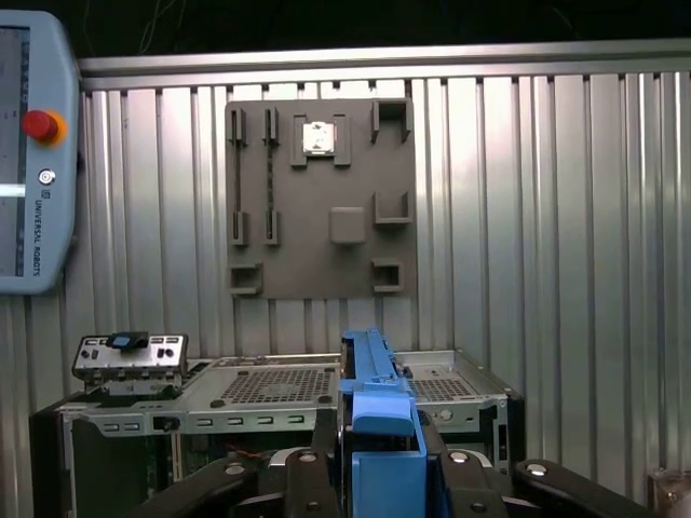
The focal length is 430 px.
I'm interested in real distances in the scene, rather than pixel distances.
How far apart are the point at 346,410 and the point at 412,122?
38.0 cm

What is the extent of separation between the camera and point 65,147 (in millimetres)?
441

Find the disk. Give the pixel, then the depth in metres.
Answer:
(378,426), 0.121 metres

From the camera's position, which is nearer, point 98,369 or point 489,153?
point 98,369

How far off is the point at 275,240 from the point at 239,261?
2.10 inches

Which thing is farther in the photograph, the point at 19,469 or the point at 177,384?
the point at 19,469

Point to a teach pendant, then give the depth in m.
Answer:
[32, 162], 0.440 m

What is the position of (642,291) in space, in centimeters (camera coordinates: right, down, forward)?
(33.6, 3.1, 47.7)

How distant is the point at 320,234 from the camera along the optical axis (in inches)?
18.46

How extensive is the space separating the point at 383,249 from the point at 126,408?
0.28m

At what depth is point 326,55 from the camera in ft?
1.55

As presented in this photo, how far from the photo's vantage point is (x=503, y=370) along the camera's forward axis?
1.572ft

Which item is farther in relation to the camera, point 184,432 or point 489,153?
point 489,153

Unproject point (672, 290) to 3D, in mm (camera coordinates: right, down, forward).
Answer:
(369, 30, 477)

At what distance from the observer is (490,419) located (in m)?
0.31

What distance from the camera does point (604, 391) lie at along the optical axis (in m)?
0.48

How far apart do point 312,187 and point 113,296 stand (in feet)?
0.84

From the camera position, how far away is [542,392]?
1.574ft

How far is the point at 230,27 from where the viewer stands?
130.1 centimetres
